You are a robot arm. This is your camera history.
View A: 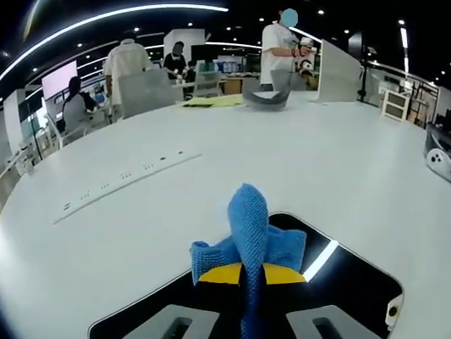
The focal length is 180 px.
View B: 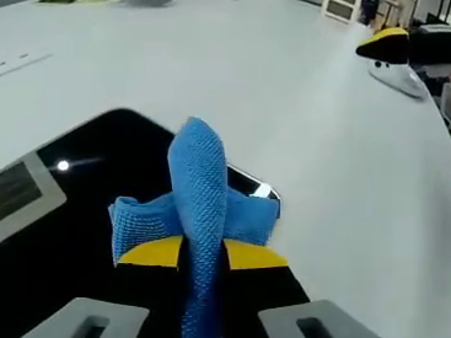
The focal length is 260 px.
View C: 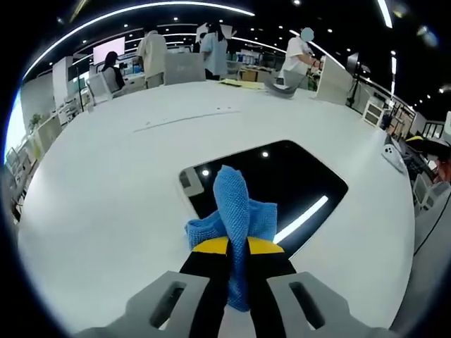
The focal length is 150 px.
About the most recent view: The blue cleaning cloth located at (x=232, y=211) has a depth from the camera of 117 millimetres.
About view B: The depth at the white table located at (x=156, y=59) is 301 millimetres.
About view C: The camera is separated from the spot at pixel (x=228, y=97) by 518 millimetres.
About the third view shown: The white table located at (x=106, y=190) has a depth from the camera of 159 millimetres.
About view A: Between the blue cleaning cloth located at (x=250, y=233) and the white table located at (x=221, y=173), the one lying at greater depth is the white table.
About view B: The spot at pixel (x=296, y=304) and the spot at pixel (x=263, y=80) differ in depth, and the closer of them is the spot at pixel (x=296, y=304).
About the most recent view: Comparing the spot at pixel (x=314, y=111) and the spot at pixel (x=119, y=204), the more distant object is the spot at pixel (x=314, y=111).
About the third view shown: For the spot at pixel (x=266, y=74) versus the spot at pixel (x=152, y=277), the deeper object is the spot at pixel (x=266, y=74).
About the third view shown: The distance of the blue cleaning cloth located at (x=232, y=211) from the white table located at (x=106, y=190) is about 190 millimetres.
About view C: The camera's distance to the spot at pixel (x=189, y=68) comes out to 1236 millimetres.
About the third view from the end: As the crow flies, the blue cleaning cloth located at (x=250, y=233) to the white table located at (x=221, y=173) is 147 millimetres.
